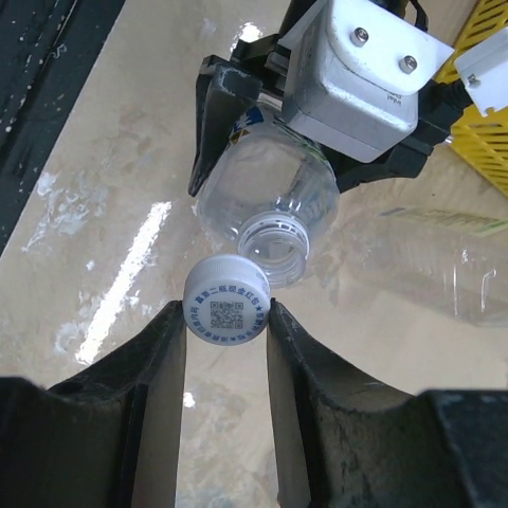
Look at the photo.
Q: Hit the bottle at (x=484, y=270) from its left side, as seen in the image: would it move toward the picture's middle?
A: no
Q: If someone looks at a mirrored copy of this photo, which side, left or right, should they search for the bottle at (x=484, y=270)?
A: left
